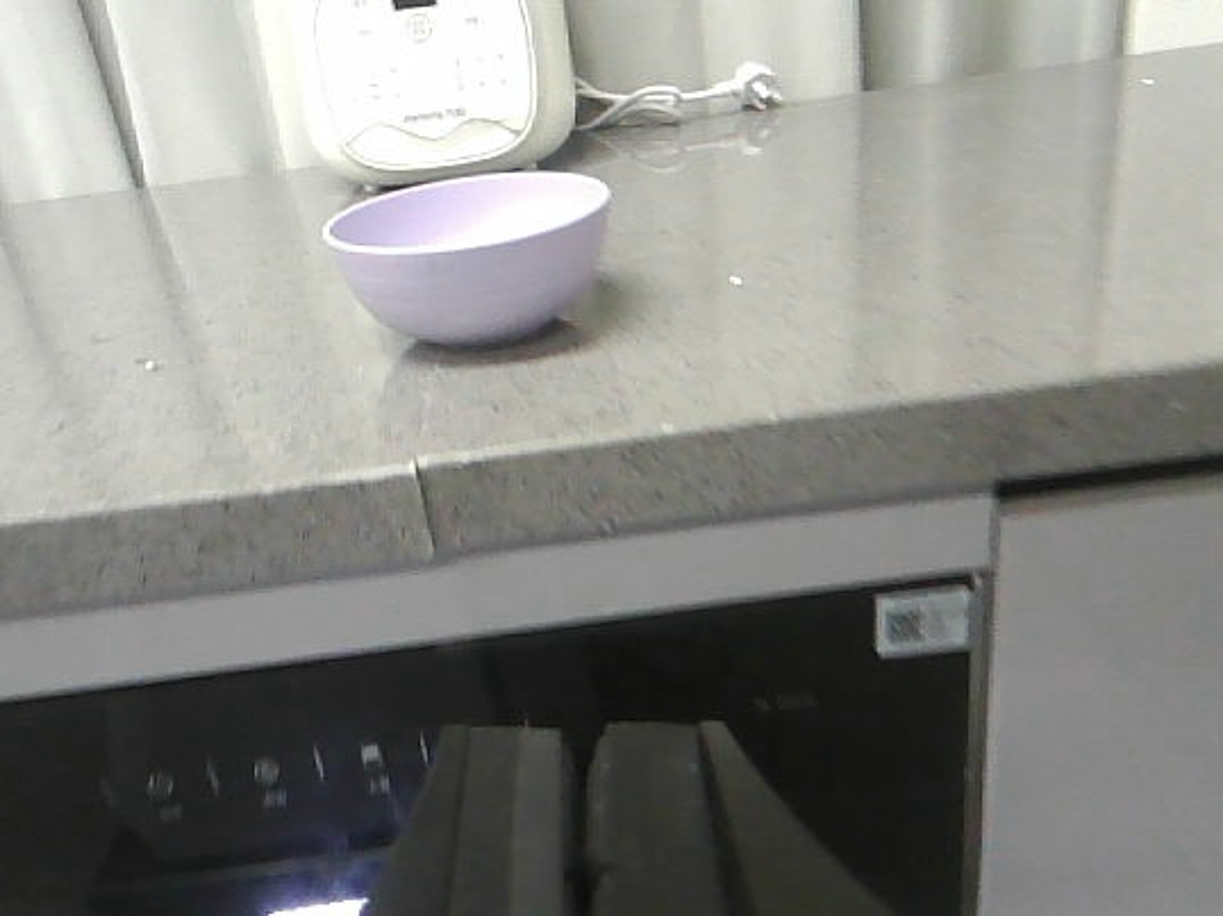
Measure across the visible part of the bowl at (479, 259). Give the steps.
True span ≈ 11.5 cm
Endpoints: (347, 276), (602, 244)
Span in pixels = √((602 − 347)² + (276 − 244)²) = 257 px
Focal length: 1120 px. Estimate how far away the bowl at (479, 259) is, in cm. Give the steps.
Distance from the camera = focal length × true span / span in pixels = 1120 × 11.5 / 257 = 50.1 cm
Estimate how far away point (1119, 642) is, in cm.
49.0
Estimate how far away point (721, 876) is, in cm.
9.0
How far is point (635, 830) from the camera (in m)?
0.096
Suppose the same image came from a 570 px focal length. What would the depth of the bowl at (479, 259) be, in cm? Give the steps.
Distance from the camera = focal length × true span / span in pixels = 570 × 11.5 / 257 = 25.5 cm
